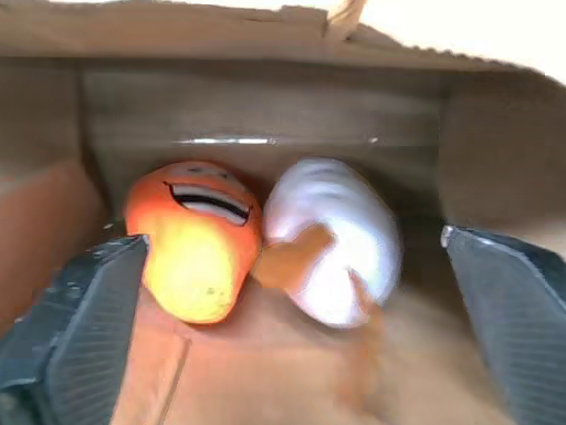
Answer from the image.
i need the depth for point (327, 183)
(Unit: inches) 8.0 in
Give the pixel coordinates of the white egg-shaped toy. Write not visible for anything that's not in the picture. (345, 232)
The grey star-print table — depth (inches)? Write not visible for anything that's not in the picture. not visible
